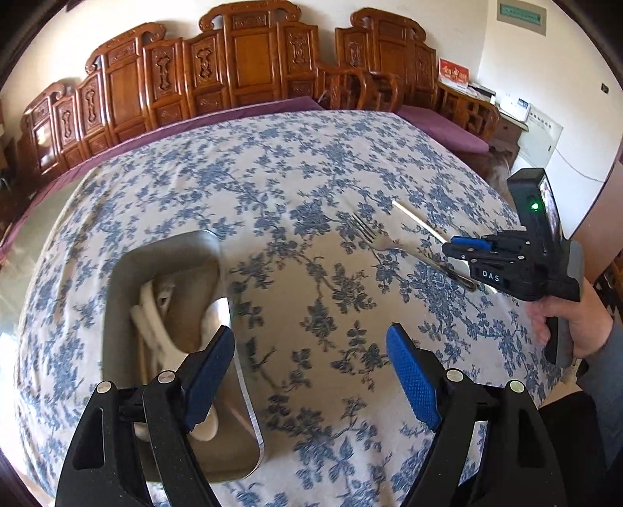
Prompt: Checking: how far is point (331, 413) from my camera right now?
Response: Roughly 16.6 centimetres

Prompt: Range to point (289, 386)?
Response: Roughly 17.9 centimetres

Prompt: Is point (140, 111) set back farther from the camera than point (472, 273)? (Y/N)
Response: Y

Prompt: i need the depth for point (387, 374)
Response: Roughly 18.6 centimetres

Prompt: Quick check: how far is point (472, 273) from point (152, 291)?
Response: Roughly 32.2 centimetres

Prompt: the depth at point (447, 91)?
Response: Roughly 100.8 centimetres

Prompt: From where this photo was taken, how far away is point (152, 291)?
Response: Roughly 20.5 centimetres

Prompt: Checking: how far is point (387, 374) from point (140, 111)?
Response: Roughly 145.8 centimetres

